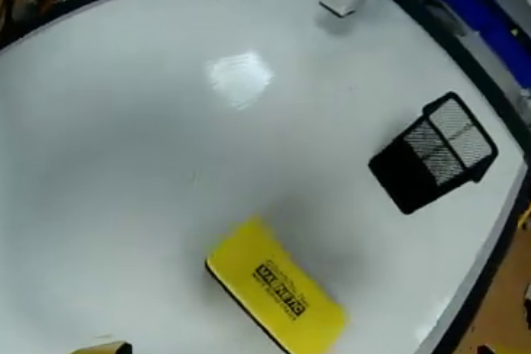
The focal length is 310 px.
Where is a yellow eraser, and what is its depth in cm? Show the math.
Position in the image: (250, 264)
Edges: (227, 237), (328, 347)
Apparent span = sqrt((328 - 227)^2 + (347 - 237)^2) = 149 px
Real span ≈ 10.9 cm
Depth = focal length * real span / apparent span = 310 * 10.9 / 149 = 22.7 cm
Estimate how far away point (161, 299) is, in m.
0.20
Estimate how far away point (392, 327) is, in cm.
26.4
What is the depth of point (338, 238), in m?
0.27
